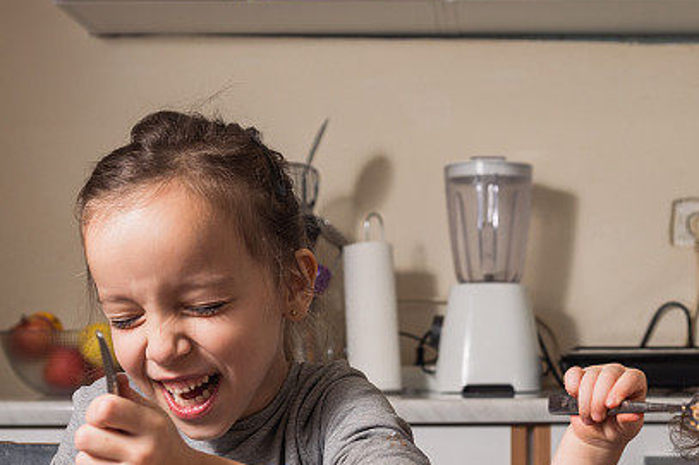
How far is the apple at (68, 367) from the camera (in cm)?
209.8
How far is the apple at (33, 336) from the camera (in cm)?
211.3
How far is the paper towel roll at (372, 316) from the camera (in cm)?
221.7
